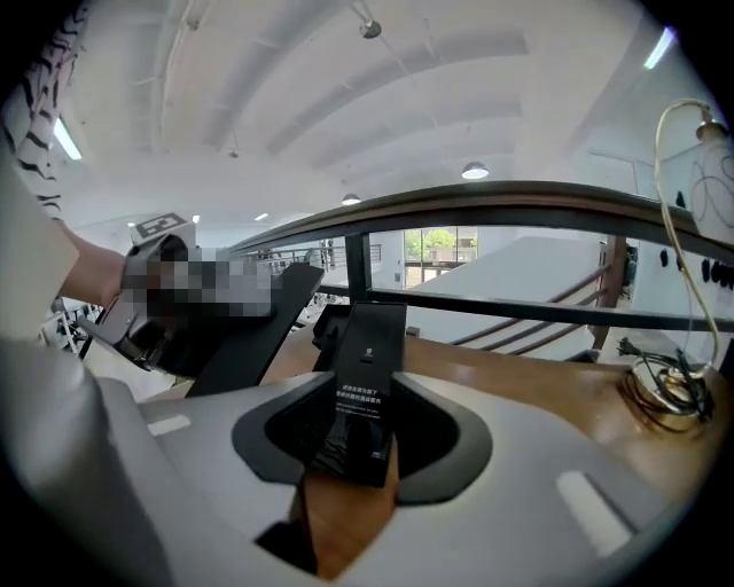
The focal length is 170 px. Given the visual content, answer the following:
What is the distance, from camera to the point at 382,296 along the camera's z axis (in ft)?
1.426

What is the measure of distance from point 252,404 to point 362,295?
0.412 m

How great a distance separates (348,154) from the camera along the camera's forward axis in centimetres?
386.0

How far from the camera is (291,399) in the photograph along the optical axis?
0.232ft

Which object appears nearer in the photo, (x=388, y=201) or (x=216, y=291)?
(x=216, y=291)

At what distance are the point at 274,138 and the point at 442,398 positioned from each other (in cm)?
485.1

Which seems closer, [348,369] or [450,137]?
[348,369]

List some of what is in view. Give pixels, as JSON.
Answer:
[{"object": "white-print label", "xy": [367, 385]}]

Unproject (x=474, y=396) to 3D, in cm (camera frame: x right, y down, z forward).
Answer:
(5.3, 5.1, 6.8)

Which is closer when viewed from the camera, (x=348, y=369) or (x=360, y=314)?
(x=348, y=369)

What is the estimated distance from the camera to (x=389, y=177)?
468.1 centimetres

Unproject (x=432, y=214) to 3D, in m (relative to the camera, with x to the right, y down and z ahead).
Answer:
(0.140, -0.154, 0.325)

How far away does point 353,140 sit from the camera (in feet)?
11.095

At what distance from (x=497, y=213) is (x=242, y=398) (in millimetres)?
404

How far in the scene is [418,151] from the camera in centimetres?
366.0

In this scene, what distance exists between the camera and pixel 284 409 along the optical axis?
63 millimetres

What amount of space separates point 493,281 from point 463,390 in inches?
71.05

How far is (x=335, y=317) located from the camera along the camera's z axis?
24.1 cm
